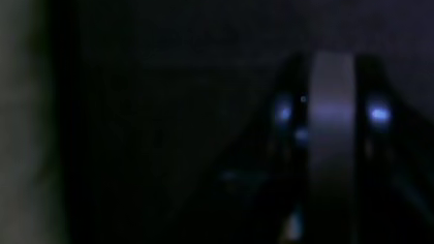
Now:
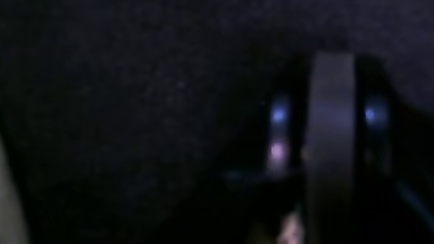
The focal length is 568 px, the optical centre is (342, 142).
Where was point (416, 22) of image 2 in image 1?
out of view
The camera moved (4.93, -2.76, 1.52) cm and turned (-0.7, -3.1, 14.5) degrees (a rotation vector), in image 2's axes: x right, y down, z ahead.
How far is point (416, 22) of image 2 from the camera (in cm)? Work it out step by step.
Same point in image 1: out of view, so can't triangulate
Estimated depth ≈ 11.3 cm
